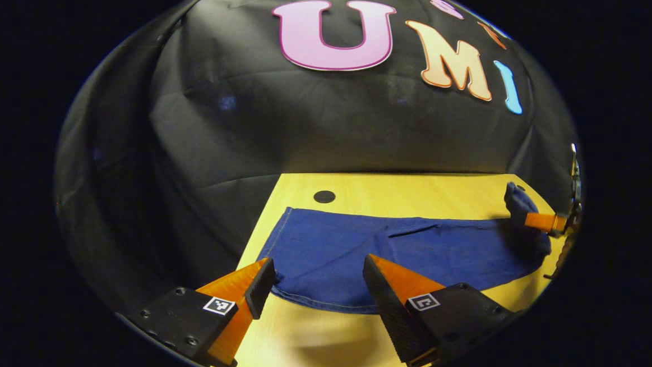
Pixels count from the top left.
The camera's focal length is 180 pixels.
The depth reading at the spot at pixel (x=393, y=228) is 0.314 m.
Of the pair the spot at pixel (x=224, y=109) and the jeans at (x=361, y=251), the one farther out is the spot at pixel (x=224, y=109).
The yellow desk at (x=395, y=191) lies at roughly 0.448 m from the camera.
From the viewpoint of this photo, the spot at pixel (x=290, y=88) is 0.384 m away.
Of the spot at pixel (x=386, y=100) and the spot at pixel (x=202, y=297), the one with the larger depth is the spot at pixel (x=386, y=100).
